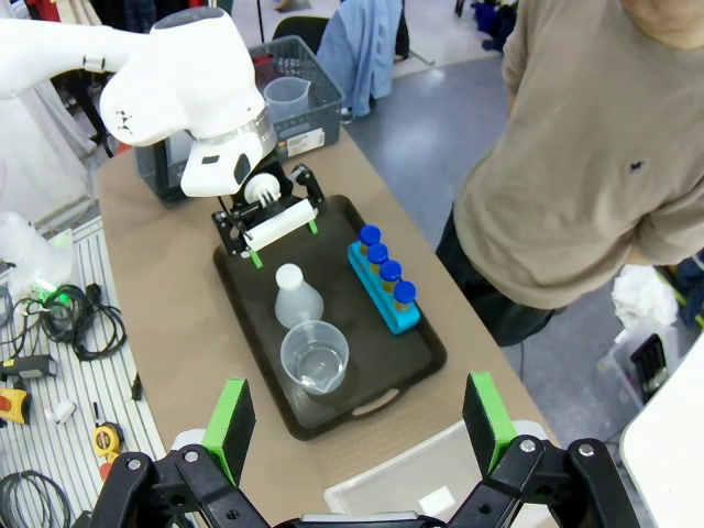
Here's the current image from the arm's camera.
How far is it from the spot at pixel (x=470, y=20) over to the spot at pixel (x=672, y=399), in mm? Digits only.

3257

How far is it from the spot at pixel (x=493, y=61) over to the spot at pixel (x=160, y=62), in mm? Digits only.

2853

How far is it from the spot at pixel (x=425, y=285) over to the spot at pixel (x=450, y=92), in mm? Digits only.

2026

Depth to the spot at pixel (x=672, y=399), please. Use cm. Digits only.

61.3

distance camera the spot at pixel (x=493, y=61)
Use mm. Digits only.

2528

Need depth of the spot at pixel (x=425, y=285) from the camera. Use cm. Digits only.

72.3

